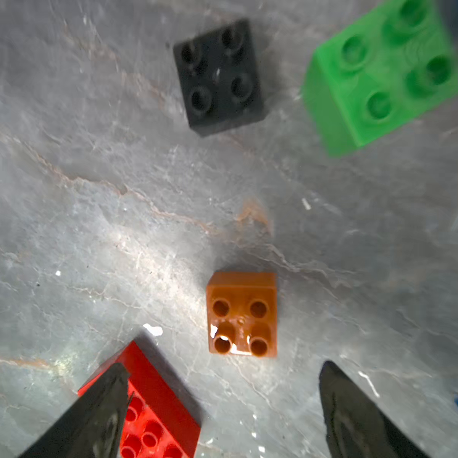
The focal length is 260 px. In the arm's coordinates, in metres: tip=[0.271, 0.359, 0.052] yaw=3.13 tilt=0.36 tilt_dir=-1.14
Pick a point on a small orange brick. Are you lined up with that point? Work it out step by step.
Small orange brick: pixel (241, 313)
Spot straight below the gripper: (232, 343)
Error right in the picture ≈ 0.004 m
Error up in the picture ≈ 0.013 m
Picture right, in the arm's axes = (cos(yaw), sin(yaw)) = (cos(3.13), sin(3.13)) = (-1.000, 0.012)
Picture up, in the arm's axes = (-sin(yaw), cos(yaw)) = (-0.012, -1.000)
Move = error right × picture right + error up × picture up = 0.004 × (-1.000, 0.012) + 0.013 × (-0.012, -1.000) = (-0.004, -0.013) m
Target = tip + move = (0.271, 0.359) + (-0.004, -0.013) = (0.267, 0.346) m
Length of the move = √((-0.004)² + (-0.013)²) = 0.014 m
Lined up (within 0.02 m)? 0.014 < 0.02, so yes
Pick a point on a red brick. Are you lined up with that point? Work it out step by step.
Red brick: pixel (157, 416)
Spot straight below the gripper: (232, 343)
Error right in the picture ≈ -0.038 m
Error up in the picture ≈ -0.044 m
Picture right, in the arm's axes = (cos(yaw), sin(yaw)) = (cos(3.13), sin(3.13)) = (-1.000, 0.012)
Picture up, in the arm's axes = (-sin(yaw), cos(yaw)) = (-0.012, -1.000)
Move = error right × picture right + error up × picture up = -0.038 × (-1.000, 0.012) + (-0.044) × (-0.012, -1.000) = (0.039, 0.044) m
Target = tip + move = (0.271, 0.359) + (0.039, 0.044) = (0.310, 0.403) m
Length of the move = √(0.039² + 0.044²) = 0.059 m
Lined up (within 0.02 m)? 0.059 ≥ 0.02, so no
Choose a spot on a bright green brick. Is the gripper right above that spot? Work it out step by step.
Bright green brick: pixel (384, 75)
Spot straight below the gripper: (232, 343)
Error right in the picture ≈ 0.046 m
Error up in the picture ≈ 0.095 m
Picture right, in the arm's axes = (cos(yaw), sin(yaw)) = (cos(3.13), sin(3.13)) = (-1.000, 0.012)
Picture up, in the arm's axes = (-sin(yaw), cos(yaw)) = (-0.012, -1.000)
Move = error right × picture right + error up × picture up = 0.046 × (-1.000, 0.012) + 0.095 × (-0.012, -1.000) = (-0.047, -0.094) m
Target = tip + move = (0.271, 0.359) + (-0.047, -0.094) = (0.224, 0.265) m
Length of the move = √((-0.047)² + (-0.094)²) = 0.105 m
Lined up (within 0.02 m)? 0.105 ≥ 0.02, so no
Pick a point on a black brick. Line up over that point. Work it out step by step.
Black brick: pixel (220, 75)
Spot straight below the gripper: (232, 343)
Error right in the picture ≈ -0.006 m
Error up in the picture ≈ 0.105 m
Picture right, in the arm's axes = (cos(yaw), sin(yaw)) = (cos(3.13), sin(3.13)) = (-1.000, 0.012)
Picture up, in the arm's axes = (-sin(yaw), cos(yaw)) = (-0.012, -1.000)
Move = error right × picture right + error up × picture up = -0.006 × (-1.000, 0.012) + 0.105 × (-0.012, -1.000) = (0.005, -0.105) m
Target = tip + move = (0.271, 0.359) + (0.005, -0.105) = (0.276, 0.254) m
Length of the move = √(0.005² + (-0.105)²) = 0.105 m
Lined up before the move (within 0.02 m)? 0.105 ≥ 0.02, so no
